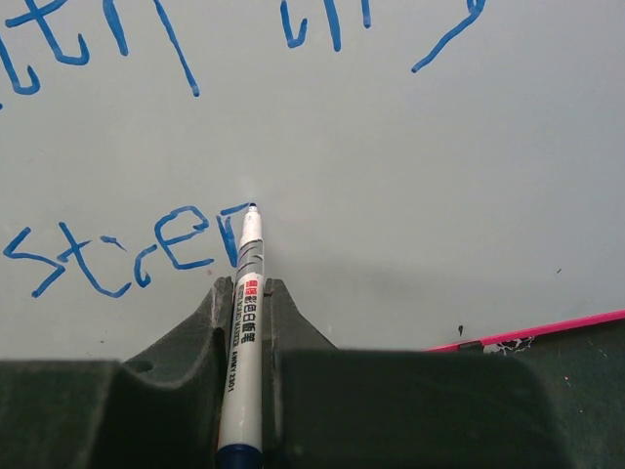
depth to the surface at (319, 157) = 19.3 cm
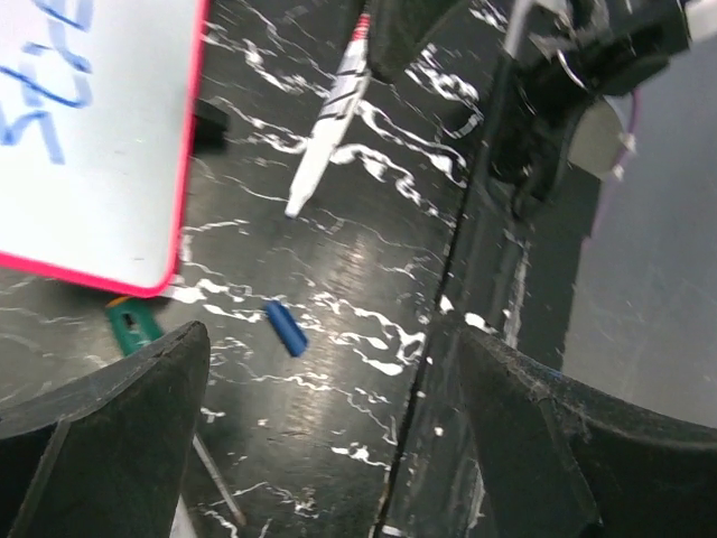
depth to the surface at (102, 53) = 25.6 cm
